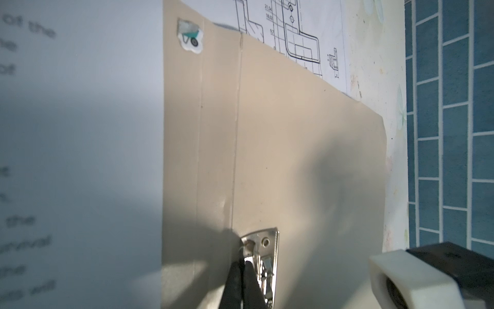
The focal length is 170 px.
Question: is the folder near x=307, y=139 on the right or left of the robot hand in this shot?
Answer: right

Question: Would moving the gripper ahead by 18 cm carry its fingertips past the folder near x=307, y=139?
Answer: yes

